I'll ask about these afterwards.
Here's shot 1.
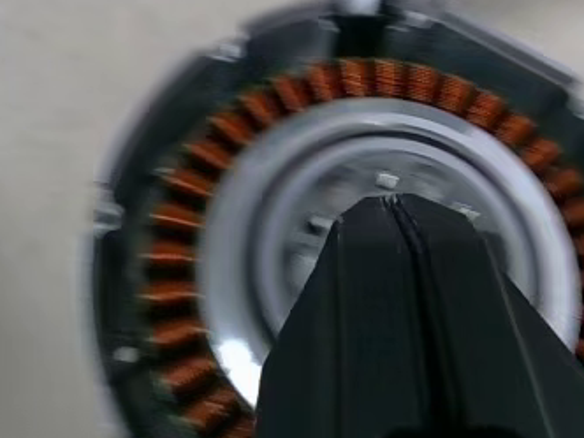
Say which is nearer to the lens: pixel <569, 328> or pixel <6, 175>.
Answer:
pixel <569, 328>
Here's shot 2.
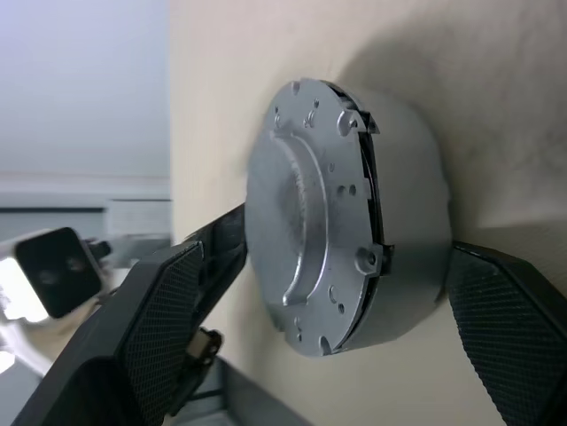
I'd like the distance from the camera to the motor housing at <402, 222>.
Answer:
approx. 8.0 centimeters
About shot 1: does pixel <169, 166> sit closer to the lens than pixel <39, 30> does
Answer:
yes
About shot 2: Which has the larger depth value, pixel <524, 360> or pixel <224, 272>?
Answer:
pixel <224, 272>
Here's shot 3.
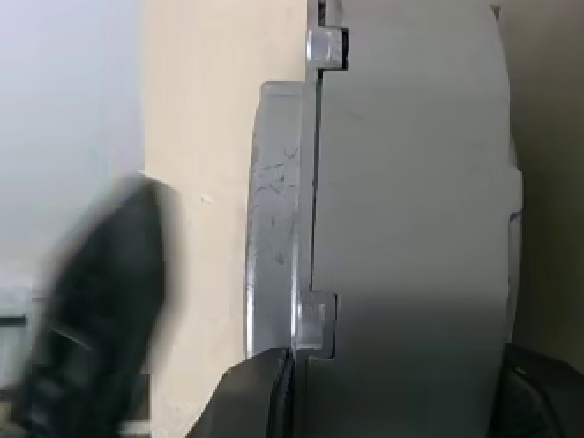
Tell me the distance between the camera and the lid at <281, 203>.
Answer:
approx. 9.9 centimeters
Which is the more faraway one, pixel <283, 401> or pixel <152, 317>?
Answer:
pixel <152, 317>
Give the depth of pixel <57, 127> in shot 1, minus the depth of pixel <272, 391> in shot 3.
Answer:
6.1 centimeters
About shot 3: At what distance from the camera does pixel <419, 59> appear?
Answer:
approx. 9.3 centimeters
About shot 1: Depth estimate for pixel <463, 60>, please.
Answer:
approx. 12.2 centimeters
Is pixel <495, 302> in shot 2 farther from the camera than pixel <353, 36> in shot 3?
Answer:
no
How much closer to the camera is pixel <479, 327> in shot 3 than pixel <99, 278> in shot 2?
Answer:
9.7 centimeters
